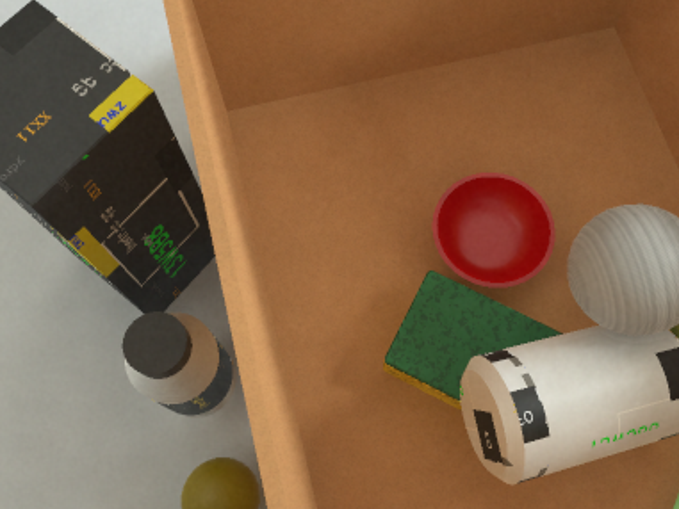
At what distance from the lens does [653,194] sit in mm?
490

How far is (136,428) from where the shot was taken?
451 millimetres

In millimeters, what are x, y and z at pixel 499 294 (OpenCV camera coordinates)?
(102, 25, 470)

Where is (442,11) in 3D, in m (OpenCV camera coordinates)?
(0.066, -0.155, 0.464)

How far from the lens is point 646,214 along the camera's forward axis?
353 mm

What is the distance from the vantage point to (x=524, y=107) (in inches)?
20.17

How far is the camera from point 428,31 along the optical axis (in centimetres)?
48.0

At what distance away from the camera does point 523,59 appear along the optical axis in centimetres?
52.5

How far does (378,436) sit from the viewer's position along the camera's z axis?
1.456 feet

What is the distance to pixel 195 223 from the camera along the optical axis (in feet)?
1.390

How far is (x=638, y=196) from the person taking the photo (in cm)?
49.0
